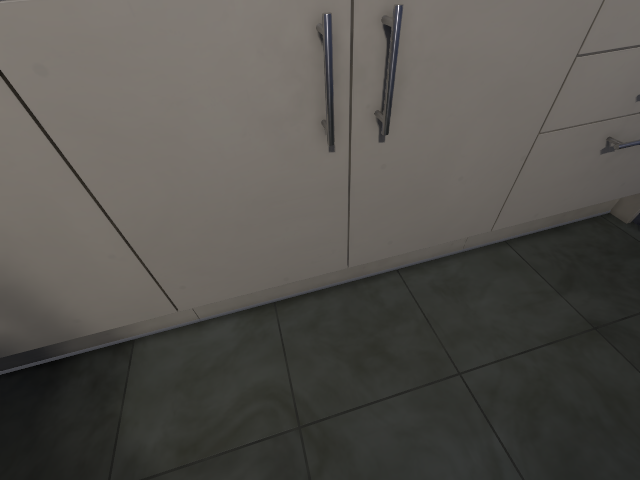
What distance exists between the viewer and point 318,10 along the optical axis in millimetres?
381

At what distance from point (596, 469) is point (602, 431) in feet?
0.269

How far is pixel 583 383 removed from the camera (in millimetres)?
690

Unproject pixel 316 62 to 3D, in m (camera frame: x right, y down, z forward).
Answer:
(-0.005, -0.253, 0.422)

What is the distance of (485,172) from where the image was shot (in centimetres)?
66.9

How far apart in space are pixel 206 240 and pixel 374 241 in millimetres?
385

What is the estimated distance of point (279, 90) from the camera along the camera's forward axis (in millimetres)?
434

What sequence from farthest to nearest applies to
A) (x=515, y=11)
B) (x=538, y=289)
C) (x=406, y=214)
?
(x=538, y=289)
(x=406, y=214)
(x=515, y=11)

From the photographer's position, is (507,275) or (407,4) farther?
(507,275)

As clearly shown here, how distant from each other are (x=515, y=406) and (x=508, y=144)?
0.578 m

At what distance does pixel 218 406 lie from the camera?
0.699 m

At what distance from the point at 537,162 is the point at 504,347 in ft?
1.517

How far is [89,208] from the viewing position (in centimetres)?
47.7

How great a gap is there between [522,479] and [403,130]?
708 millimetres

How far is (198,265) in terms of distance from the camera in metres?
0.625

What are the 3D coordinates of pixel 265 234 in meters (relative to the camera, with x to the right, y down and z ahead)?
(-0.113, -0.011, 0.617)

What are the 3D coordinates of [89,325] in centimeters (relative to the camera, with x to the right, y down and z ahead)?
(-51.1, 19.0, 65.8)

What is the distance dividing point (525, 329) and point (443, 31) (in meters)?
0.744

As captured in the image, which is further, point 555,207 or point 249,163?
point 555,207

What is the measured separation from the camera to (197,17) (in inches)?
13.93

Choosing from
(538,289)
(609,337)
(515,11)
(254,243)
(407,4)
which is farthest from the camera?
(538,289)

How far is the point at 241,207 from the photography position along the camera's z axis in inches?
21.84

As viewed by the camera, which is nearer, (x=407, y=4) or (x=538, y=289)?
(x=407, y=4)
